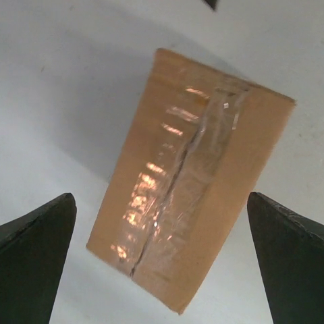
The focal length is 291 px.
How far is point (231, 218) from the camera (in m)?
0.200
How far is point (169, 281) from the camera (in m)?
0.223
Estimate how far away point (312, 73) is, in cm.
27.7
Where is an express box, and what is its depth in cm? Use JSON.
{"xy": [191, 175], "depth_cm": 20.4}
